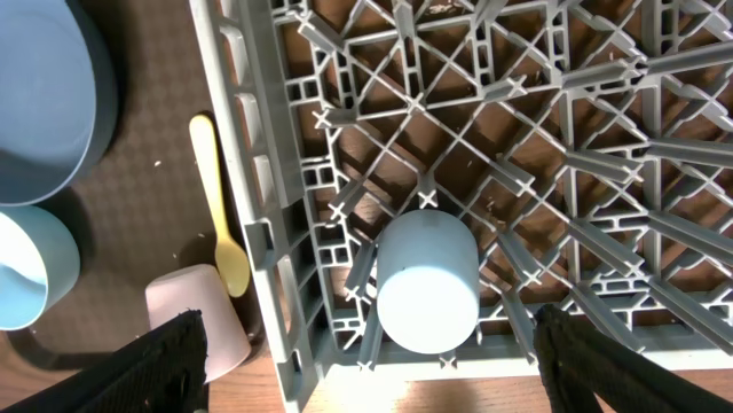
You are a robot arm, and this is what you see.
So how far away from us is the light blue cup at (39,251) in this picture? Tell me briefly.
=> The depth is 31.5 centimeters.
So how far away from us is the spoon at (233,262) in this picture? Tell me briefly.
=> The depth is 33.2 centimeters.
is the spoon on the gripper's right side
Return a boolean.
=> False
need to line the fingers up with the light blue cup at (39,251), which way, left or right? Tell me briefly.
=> Confirmed: left.
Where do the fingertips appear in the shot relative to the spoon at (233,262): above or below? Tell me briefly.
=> The fingertips appear below the spoon at (233,262) in the shot.
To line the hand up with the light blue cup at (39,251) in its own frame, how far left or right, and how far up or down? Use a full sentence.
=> It's 27.9 centimeters to the left and 9.6 centimeters down in the gripper's frame.
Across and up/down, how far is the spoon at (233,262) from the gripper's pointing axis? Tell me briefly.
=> Go 11.8 centimeters to the left and 11.4 centimeters down.
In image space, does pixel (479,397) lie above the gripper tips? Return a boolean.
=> False.
